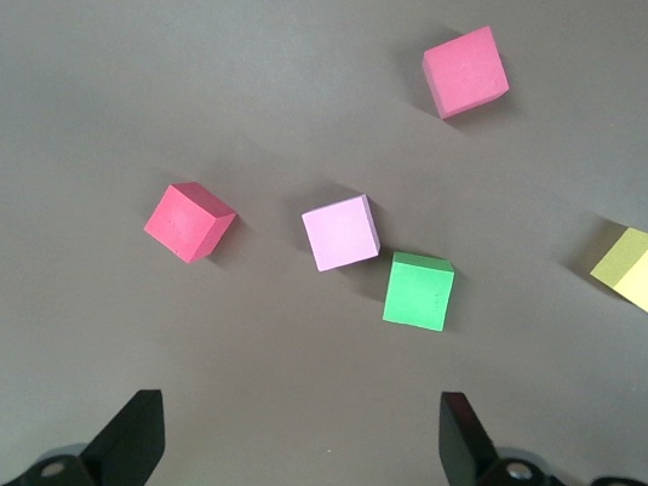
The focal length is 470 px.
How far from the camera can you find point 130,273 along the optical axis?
58.1 centimetres

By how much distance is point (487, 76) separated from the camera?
0.418m

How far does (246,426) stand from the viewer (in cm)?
59.0

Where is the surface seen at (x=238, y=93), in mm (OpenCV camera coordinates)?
(-95, -165, 520)

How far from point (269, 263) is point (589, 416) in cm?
39.6

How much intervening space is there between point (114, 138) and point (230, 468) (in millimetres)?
435

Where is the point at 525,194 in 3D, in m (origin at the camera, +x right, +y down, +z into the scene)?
(0.210, -0.051, 0.486)

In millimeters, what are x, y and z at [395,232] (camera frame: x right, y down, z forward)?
(78, -12, 516)

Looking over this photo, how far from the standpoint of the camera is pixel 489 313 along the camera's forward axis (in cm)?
51.3

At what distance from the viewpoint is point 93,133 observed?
558mm

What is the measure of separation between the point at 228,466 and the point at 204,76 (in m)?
0.479

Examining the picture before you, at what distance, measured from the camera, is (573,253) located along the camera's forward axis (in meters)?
0.487

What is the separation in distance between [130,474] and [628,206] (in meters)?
0.508

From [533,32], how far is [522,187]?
0.503 ft

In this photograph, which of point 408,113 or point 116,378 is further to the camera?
point 116,378

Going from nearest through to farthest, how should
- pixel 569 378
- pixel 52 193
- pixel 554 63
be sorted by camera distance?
pixel 554 63, pixel 569 378, pixel 52 193

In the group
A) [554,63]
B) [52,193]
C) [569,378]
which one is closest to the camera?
[554,63]

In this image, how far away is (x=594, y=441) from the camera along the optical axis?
0.516 meters

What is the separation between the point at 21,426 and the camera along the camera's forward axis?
2.138 feet

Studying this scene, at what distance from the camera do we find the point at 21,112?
0.570 metres

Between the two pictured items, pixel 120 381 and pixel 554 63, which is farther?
pixel 120 381

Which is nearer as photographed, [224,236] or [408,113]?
[408,113]

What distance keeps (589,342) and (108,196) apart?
1.886 feet
